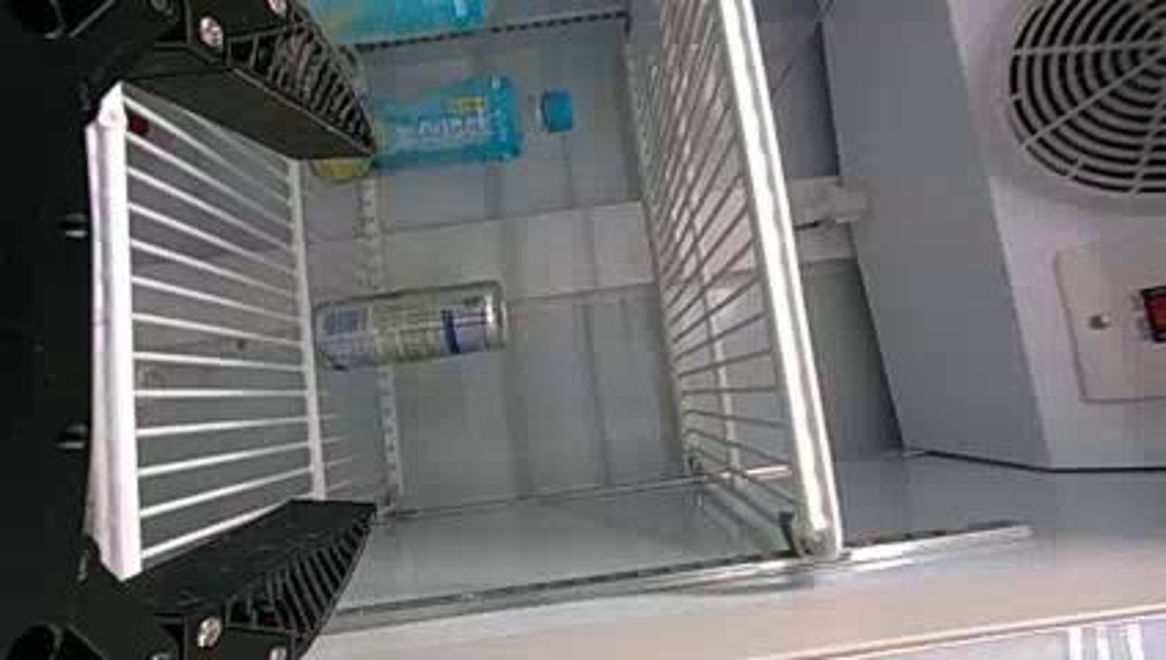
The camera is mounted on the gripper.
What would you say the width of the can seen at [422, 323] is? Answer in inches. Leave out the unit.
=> 1.9
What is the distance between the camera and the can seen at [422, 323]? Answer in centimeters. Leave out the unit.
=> 42.1
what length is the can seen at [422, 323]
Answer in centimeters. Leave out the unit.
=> 13.3
